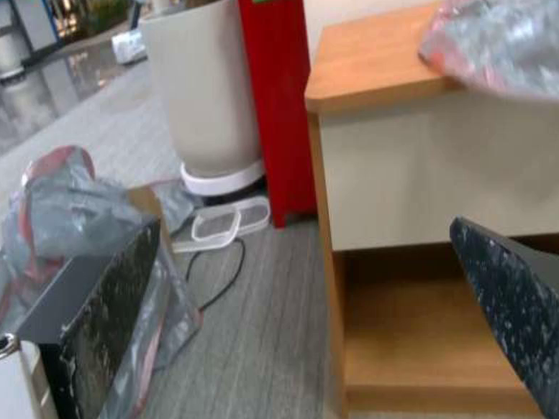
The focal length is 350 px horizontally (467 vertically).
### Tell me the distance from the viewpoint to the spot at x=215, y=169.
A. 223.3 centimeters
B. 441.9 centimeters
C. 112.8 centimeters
C

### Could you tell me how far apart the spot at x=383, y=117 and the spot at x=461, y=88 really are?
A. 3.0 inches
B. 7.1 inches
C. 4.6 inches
A

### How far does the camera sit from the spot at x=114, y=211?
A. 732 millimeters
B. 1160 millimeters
A

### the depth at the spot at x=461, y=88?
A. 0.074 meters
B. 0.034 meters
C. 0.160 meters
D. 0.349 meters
D

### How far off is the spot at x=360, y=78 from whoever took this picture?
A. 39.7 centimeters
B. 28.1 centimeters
A

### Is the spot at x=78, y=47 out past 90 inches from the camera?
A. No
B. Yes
B

